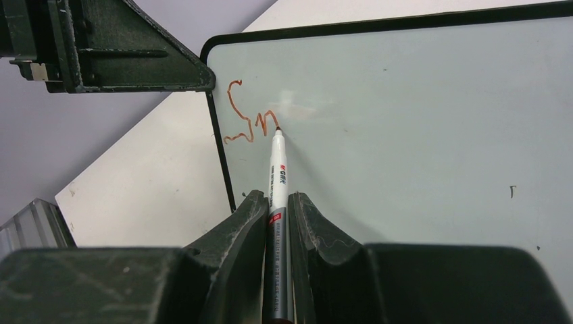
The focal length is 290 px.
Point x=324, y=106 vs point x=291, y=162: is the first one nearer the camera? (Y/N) Y.
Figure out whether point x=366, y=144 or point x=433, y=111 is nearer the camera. Point x=433, y=111.
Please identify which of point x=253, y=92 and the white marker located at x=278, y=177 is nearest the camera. The white marker located at x=278, y=177.
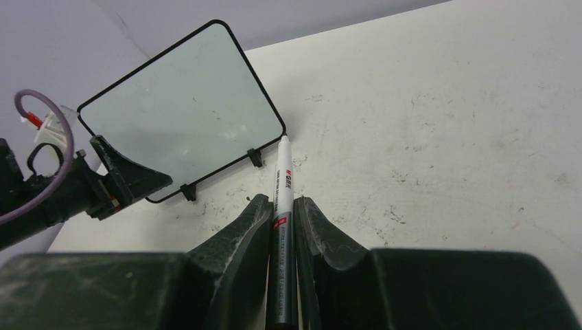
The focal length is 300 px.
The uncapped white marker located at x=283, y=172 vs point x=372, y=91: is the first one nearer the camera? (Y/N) Y.
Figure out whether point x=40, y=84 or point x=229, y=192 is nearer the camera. Point x=229, y=192.
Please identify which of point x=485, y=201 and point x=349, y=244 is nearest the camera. Point x=349, y=244.
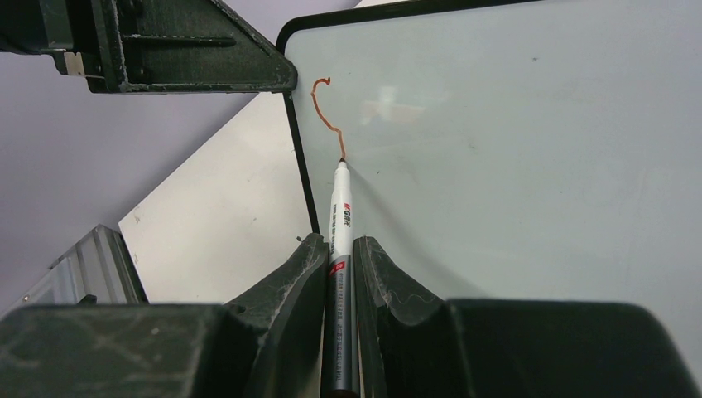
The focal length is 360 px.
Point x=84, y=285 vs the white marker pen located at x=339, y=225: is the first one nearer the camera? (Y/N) N.
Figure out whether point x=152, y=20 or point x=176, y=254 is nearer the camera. Point x=152, y=20.
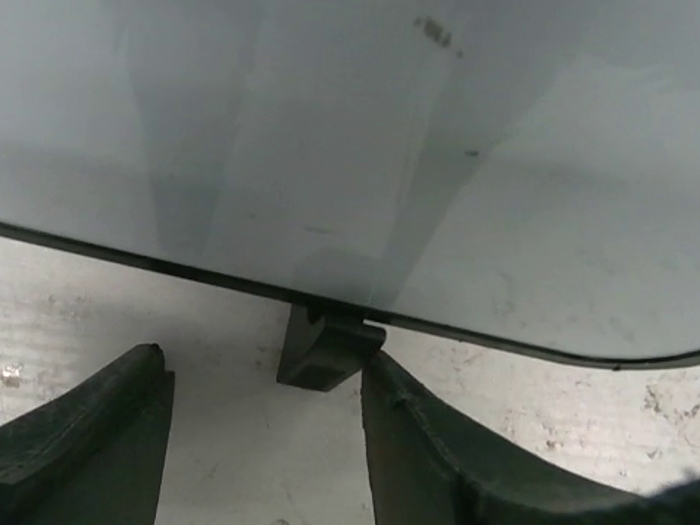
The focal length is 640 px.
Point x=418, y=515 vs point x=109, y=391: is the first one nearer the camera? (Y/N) Y.
